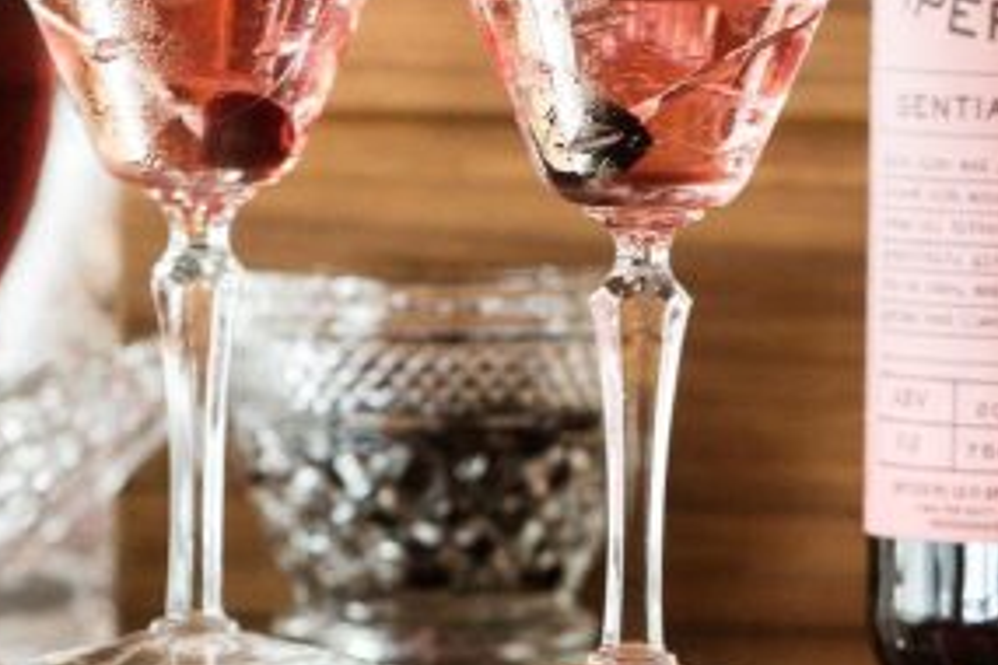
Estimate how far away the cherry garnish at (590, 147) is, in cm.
210.4
